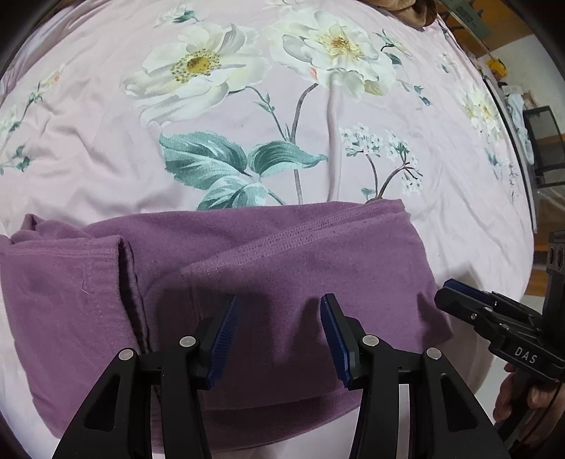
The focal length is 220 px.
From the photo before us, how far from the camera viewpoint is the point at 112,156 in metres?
0.13

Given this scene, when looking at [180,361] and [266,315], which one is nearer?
[180,361]

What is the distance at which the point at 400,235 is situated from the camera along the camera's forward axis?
0.17 metres

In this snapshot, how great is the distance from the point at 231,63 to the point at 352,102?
133mm

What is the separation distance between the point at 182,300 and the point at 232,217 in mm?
60

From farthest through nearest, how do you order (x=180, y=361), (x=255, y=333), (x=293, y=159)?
(x=293, y=159)
(x=255, y=333)
(x=180, y=361)

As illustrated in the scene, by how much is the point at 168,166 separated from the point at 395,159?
0.698 feet

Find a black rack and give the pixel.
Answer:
(544, 141)

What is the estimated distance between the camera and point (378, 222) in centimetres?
16.0

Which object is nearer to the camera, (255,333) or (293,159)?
(255,333)

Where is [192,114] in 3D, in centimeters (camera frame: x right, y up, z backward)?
(-7.4, 10.4, -14.8)

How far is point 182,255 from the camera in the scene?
12.2 cm

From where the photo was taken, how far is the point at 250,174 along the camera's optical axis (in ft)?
0.51

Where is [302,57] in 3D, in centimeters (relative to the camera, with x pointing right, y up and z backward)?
(2.3, 20.7, -18.0)

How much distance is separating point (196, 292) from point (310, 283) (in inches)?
2.77

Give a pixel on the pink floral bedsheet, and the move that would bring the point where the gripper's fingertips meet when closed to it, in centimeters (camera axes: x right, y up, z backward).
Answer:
(106, 141), offset (-14.8, 11.9, 0.5)

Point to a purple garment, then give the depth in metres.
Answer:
(283, 254), 0.132 metres

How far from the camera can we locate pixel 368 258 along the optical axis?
15.3cm

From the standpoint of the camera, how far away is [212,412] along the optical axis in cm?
10.4

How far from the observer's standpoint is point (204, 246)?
5.01 inches
